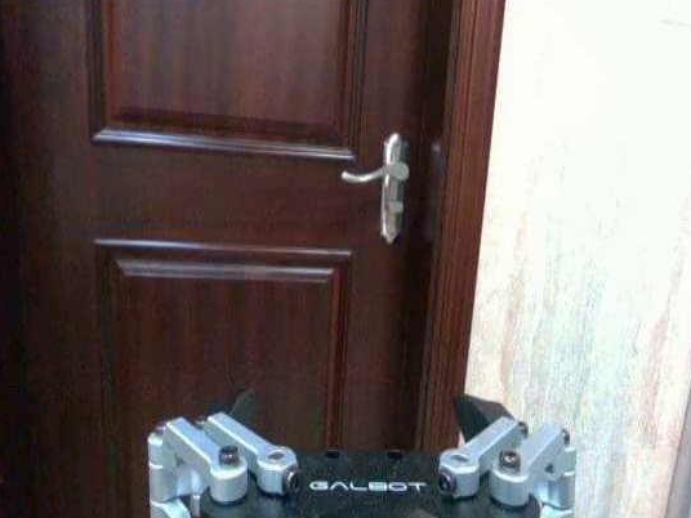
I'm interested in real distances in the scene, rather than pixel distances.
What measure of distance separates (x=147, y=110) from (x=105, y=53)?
0.092 metres

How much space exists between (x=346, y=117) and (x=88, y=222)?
18.87 inches

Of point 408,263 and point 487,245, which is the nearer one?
point 487,245

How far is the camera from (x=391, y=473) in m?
0.148

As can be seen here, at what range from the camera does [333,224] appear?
2.635 ft

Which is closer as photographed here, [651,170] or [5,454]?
[5,454]

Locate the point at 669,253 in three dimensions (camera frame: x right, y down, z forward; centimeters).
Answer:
(62.6, -0.8, 82.9)

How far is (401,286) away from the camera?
0.847 meters

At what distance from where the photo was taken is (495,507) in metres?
0.137

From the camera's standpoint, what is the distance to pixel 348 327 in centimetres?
84.3

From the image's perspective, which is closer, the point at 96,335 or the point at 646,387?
the point at 96,335

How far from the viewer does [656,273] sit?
2.725 feet

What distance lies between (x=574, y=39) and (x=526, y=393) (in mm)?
486

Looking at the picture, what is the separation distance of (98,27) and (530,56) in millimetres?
721

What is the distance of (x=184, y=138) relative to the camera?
73.2cm

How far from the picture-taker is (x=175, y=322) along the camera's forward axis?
2.571ft

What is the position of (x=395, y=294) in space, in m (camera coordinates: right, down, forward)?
(0.099, 0.053, 0.847)

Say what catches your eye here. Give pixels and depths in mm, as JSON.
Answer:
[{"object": "silver lever handle", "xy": [387, 181], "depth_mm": 786}, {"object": "panelled door", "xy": [224, 206], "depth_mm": 763}]
